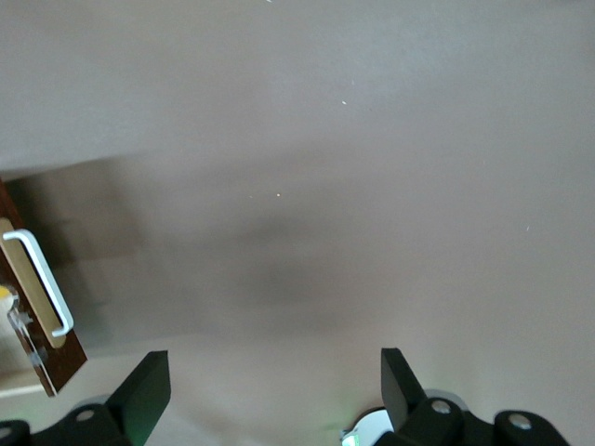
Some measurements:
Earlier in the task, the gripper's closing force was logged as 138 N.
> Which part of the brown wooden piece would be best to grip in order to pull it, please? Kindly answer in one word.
Handle
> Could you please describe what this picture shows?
A plain grey surface fills most of the view, with a dark brown wooden piece bearing a pale handle at the left edge and two black gripper fingers at the bottom.
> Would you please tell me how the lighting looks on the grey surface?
The lighting is soft and uneven, with a darker shadow beside the wooden piece on the left.
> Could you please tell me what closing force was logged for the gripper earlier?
The logged closing force was 138 N.
> Pixel column 379, row 396 vs pixel column 7, row 298: how much deeper into the scene is the first (cm)? A rough figure will do. Answer in a sentence.
Along the optical axis, pixel column 379, row 396 is offset behind pixel column 7, row 298 by 18 cm.
